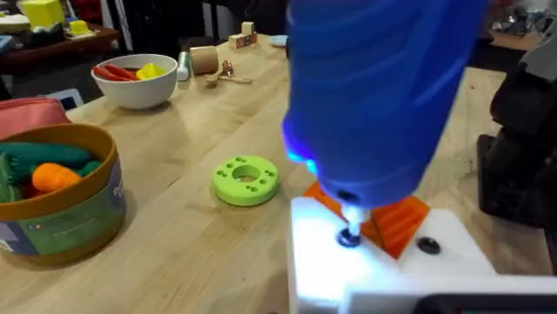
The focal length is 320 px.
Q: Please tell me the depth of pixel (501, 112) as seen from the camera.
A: 37.4 centimeters.
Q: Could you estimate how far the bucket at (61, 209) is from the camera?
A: 28.3 centimeters.
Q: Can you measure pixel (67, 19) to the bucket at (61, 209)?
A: 156.5 centimeters.
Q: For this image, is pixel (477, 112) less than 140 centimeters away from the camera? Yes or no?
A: Yes.
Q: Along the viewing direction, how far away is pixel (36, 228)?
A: 28.2 centimeters.
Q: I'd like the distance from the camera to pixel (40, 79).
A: 292.0 centimeters.
